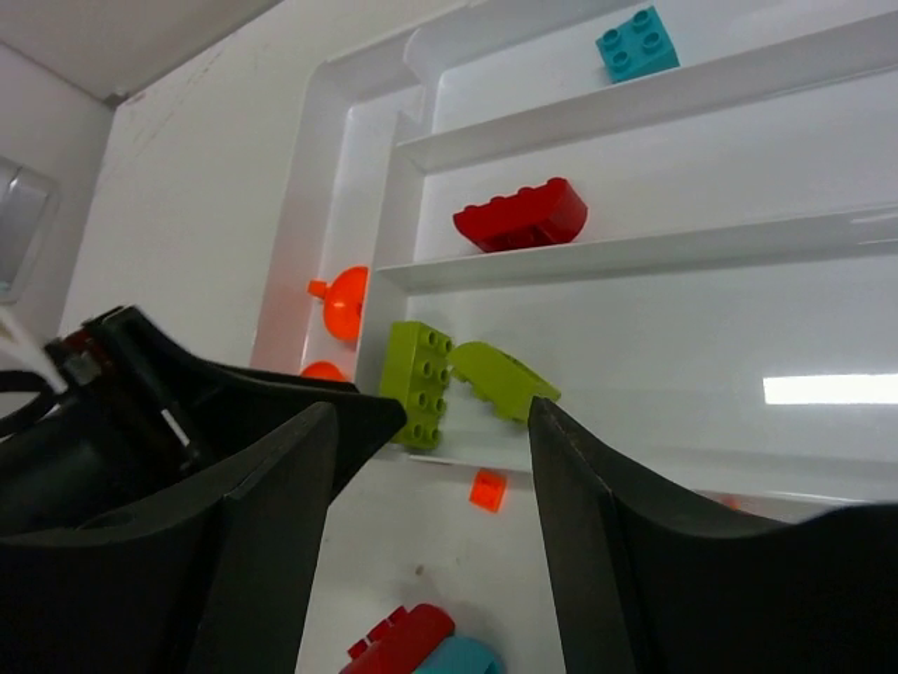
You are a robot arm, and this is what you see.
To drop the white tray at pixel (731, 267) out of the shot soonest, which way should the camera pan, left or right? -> Left.
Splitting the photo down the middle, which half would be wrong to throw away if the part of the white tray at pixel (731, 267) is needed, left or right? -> Right.
